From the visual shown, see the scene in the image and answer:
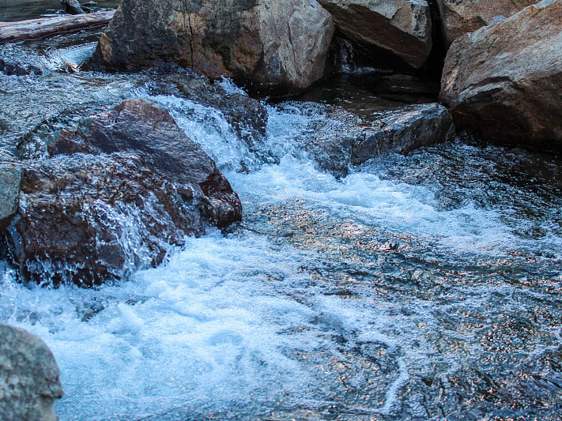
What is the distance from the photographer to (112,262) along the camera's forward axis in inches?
140

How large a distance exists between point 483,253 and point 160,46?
4.72 metres

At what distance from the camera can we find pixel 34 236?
3445mm

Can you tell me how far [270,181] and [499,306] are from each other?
2.46 meters

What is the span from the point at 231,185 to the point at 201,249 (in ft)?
4.06

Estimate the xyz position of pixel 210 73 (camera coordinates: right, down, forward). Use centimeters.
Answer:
(-86, -168, 677)

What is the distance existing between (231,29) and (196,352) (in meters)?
4.71

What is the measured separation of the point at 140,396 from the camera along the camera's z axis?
2604mm

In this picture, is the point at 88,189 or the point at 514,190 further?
the point at 514,190

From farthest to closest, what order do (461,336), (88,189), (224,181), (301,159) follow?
(301,159) → (224,181) → (88,189) → (461,336)

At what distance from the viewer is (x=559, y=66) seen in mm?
5369

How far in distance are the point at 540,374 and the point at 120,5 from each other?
636 centimetres

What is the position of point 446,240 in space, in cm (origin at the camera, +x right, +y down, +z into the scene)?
(121, 22, 408)

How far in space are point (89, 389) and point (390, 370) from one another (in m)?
1.47

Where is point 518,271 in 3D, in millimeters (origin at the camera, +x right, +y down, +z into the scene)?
(1554, 398, 3660)

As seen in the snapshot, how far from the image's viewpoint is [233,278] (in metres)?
3.56

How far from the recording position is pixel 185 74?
6.62 m

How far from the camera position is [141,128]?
4.55 meters

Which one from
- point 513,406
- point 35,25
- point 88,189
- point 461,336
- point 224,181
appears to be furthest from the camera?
point 35,25

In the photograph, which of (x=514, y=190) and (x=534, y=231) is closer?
(x=534, y=231)

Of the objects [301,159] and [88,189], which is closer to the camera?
[88,189]

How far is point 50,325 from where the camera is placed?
3.09m

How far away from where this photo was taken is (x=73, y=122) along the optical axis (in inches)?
177
